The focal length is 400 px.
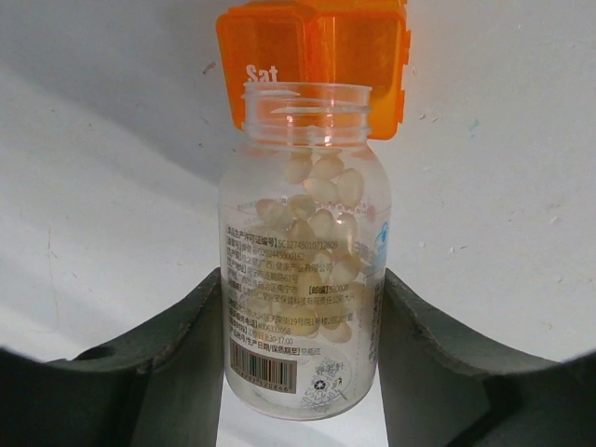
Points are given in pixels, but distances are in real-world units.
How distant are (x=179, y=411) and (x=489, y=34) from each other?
0.133 m

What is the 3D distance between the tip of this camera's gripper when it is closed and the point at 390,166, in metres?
0.055

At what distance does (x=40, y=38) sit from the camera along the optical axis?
171 millimetres

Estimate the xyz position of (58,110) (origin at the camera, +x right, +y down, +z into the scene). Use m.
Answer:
(-0.114, -0.054, 0.193)

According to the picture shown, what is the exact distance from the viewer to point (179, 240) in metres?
0.227

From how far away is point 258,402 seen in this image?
0.114 metres

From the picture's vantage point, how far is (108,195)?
0.722 ft

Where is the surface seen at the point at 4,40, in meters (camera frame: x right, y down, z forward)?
(-0.127, -0.079, 0.177)

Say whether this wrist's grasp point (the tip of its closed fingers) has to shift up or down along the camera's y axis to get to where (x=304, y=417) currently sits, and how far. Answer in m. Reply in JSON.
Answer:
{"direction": "down", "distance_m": 0.035}

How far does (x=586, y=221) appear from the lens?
0.495 ft

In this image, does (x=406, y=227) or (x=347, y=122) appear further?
(x=406, y=227)

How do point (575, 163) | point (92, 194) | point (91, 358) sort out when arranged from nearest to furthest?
point (91, 358) < point (575, 163) < point (92, 194)

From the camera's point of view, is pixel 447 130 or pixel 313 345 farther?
pixel 447 130

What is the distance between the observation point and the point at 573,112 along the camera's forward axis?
0.129 meters

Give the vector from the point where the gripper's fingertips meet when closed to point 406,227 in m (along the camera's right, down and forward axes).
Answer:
(0.045, -0.017, 0.028)

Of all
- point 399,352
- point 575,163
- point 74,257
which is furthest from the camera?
point 74,257

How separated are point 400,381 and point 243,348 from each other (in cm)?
4.4

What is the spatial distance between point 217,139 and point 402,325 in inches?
4.76

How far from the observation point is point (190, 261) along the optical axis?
0.237 m

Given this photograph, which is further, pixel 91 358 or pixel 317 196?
pixel 317 196

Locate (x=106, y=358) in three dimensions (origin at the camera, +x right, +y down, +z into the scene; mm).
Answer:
(-32, 22, 67)

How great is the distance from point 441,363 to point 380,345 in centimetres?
5.6

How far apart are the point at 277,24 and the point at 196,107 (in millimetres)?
65

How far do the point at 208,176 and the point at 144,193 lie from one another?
1.68 inches

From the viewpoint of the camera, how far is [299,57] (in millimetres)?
121

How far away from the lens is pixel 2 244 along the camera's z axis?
0.934ft

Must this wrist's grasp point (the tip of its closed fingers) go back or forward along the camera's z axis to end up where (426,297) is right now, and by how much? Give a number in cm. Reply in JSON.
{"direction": "forward", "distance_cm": 5.1}
